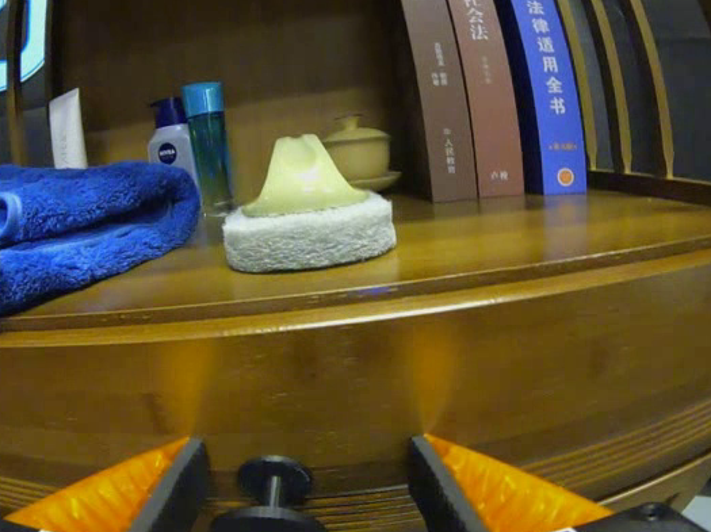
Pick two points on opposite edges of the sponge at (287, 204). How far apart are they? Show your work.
Actual span ~ 6.4 cm
Edges: (231, 211), (378, 193)
Apparent span = sqrt((378 - 231)**2 + (211 - 193)**2) = 148 px
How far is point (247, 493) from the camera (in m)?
0.132
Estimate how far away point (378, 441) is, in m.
0.134
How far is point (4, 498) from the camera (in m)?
0.143
